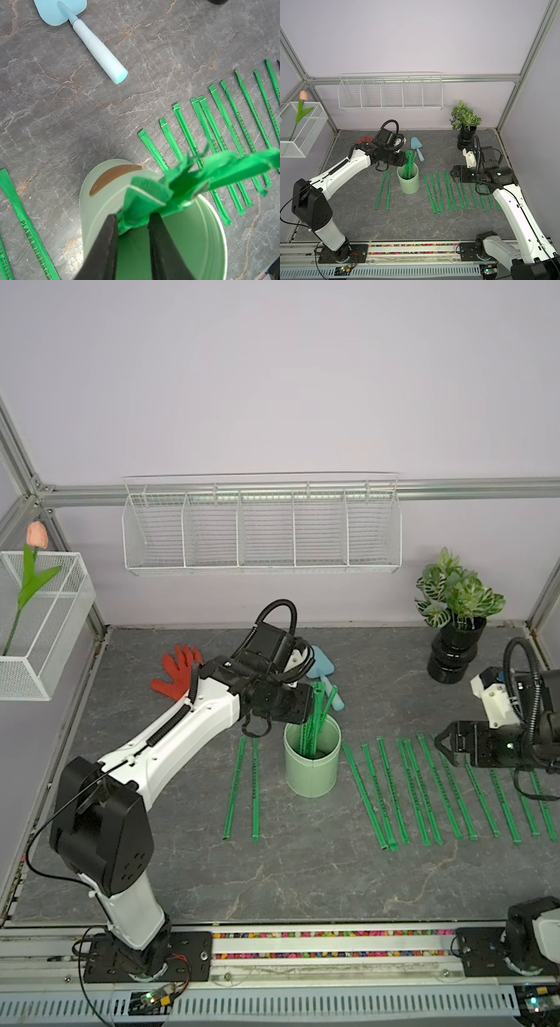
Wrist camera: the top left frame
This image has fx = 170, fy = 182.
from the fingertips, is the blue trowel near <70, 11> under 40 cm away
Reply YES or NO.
YES.
